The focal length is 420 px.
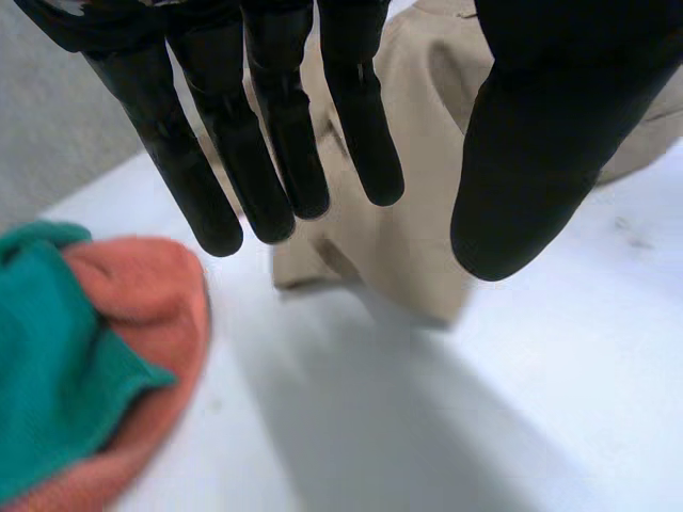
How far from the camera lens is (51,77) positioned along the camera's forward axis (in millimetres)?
596

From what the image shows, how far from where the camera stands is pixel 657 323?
173 mm

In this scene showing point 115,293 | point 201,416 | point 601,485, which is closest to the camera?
point 601,485

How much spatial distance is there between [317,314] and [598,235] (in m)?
0.156

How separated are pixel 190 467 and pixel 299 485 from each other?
0.062 meters

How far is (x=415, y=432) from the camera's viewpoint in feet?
0.580

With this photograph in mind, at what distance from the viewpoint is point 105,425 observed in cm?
21.6

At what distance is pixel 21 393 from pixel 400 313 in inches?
8.42

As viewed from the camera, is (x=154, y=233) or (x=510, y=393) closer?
(x=510, y=393)

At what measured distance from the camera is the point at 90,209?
1.863 feet

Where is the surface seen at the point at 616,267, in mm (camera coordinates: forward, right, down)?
(197, 129, 4)

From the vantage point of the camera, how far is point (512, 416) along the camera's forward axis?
167mm

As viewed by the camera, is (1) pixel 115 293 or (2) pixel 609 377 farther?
(1) pixel 115 293

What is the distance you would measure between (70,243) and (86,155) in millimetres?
371

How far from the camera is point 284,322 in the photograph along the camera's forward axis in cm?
25.4

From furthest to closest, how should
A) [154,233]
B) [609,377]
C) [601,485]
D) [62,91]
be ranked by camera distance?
[62,91]
[154,233]
[609,377]
[601,485]

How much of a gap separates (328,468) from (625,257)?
169mm

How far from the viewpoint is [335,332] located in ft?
0.766

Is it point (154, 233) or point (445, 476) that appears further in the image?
point (154, 233)

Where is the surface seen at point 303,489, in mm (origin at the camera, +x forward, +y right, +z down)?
(177, -17, 98)

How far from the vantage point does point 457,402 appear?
17.9 centimetres

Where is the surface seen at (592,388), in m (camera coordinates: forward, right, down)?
(0.163, 0.098, 0.051)

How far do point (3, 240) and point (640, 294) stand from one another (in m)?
0.420
